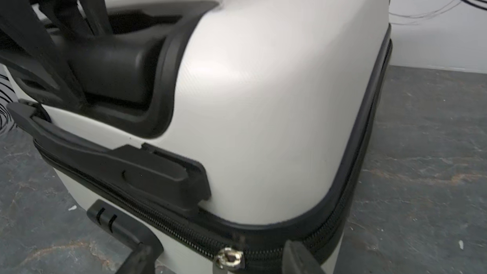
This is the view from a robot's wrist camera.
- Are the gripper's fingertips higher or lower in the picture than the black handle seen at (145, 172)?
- The gripper's fingertips are lower in the picture.
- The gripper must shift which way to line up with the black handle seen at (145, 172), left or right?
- Left, that's it.
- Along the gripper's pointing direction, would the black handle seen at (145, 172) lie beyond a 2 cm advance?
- yes
